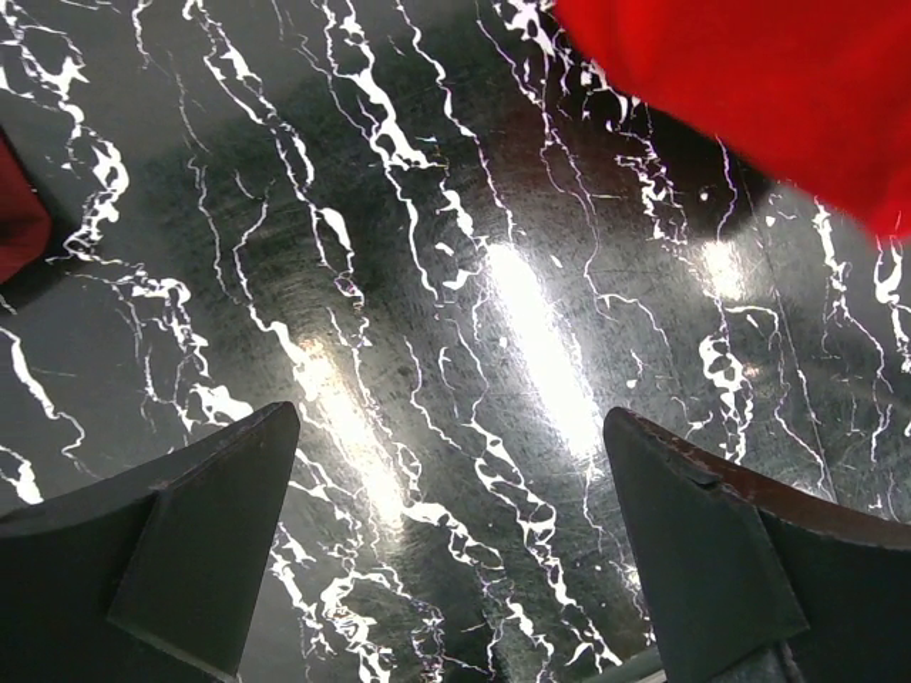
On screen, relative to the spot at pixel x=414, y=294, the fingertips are lower.
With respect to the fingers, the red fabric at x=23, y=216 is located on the left.
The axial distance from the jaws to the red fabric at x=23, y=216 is 159 mm.
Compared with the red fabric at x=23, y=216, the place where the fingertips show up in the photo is lower.
